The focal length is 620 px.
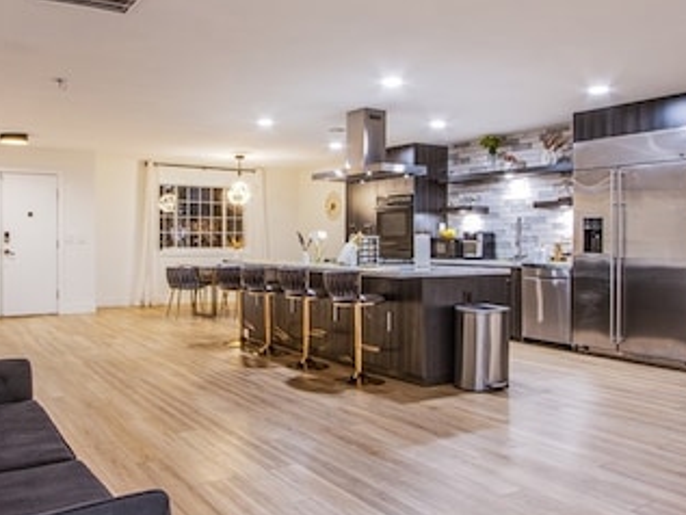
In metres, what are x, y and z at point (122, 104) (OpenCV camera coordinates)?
(-2.31, -1.59, 6.25)

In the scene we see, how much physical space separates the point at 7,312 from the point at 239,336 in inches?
165

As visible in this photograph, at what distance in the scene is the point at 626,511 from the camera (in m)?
2.98

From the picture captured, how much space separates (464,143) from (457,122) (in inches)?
65.8

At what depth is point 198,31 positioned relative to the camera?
157 inches

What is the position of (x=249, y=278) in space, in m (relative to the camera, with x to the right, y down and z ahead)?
(-1.09, 0.23, 7.09)

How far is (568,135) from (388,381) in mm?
4050

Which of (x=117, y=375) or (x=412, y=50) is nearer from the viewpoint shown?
(x=412, y=50)

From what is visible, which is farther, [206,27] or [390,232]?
[390,232]

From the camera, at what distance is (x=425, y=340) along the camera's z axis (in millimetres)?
5327

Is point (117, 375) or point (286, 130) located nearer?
point (117, 375)

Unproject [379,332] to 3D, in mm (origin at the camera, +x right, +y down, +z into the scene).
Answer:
(318, 677, 5778)

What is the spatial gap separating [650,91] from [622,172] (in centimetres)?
89

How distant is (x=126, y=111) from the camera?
6584mm

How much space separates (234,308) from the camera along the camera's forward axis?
423 inches

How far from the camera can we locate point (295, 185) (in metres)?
12.7

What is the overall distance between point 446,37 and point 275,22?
3.90ft

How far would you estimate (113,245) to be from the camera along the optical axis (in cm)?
1056

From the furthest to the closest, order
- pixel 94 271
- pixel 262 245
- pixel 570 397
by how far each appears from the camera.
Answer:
pixel 262 245 > pixel 94 271 > pixel 570 397

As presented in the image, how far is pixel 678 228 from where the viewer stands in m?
6.20

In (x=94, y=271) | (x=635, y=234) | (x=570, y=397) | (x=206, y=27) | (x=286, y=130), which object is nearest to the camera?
(x=206, y=27)

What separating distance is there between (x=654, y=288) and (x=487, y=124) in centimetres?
267

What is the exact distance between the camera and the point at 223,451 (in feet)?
11.9
